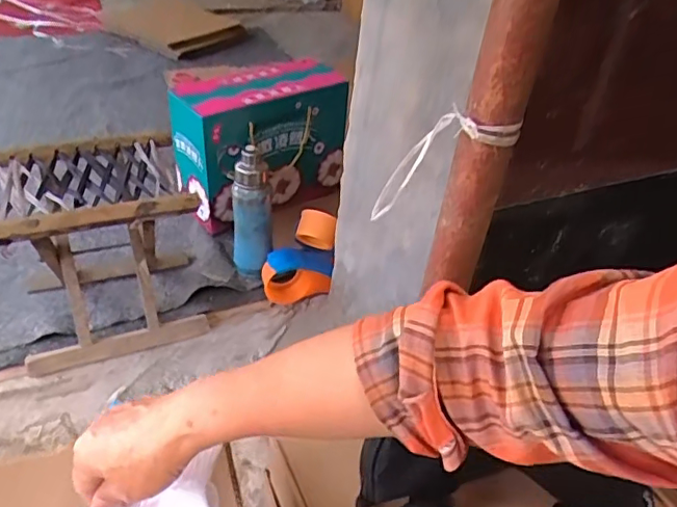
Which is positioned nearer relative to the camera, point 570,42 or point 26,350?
point 570,42

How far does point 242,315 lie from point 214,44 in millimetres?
1324

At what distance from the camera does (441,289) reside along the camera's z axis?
0.362 m

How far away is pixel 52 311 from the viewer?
3.282 feet

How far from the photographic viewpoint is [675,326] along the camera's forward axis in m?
0.240

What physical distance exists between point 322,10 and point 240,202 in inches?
80.32

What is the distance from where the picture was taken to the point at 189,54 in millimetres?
2061

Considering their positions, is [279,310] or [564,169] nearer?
[564,169]

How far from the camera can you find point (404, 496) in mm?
525

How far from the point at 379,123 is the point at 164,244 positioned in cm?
69.6

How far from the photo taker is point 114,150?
916mm

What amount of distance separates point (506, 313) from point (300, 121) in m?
0.956

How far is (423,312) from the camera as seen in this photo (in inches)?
13.74

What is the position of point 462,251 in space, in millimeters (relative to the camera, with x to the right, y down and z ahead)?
(117, -1, 552)

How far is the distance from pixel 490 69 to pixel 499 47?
18 mm

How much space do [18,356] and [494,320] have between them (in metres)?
0.849

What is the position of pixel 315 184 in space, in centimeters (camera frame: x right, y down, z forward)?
(-5.3, -15.8, 133.4)

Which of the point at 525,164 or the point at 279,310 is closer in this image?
the point at 525,164

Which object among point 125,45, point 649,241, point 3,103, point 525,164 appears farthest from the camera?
point 125,45

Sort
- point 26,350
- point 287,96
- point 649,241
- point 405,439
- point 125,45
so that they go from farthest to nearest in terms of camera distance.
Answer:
point 125,45, point 287,96, point 26,350, point 649,241, point 405,439

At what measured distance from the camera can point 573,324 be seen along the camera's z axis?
28.6 centimetres

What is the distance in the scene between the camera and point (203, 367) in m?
0.981

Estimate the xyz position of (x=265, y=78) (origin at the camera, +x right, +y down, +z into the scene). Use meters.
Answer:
(-0.152, -0.366, 1.214)
